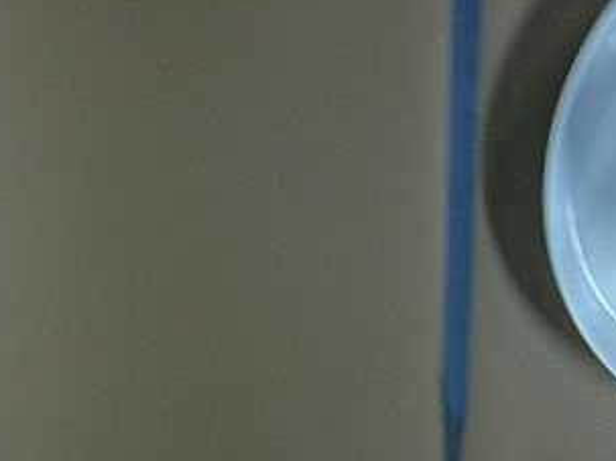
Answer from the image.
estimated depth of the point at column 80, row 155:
301 mm
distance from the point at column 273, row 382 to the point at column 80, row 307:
72 mm
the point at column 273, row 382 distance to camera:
331 mm
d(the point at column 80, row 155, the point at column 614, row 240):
182 mm
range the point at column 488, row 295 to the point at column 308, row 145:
84 mm
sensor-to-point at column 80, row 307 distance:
315 mm
